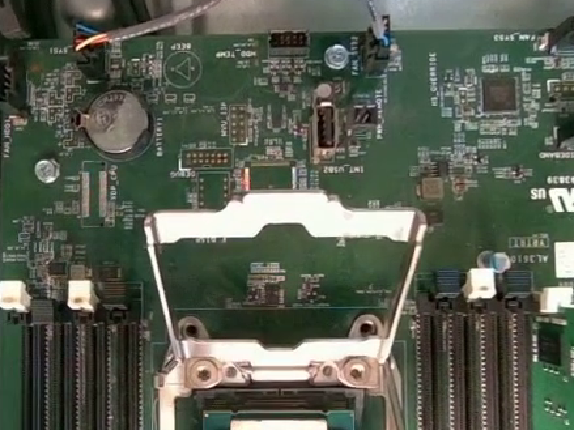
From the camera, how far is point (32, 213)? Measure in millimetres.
163 mm

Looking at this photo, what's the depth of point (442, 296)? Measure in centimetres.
15.0 cm

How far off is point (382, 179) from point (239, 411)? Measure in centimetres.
8.4 cm

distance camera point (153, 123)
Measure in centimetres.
16.8 cm

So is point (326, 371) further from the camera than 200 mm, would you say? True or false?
false

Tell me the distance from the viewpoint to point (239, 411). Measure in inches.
5.7 in

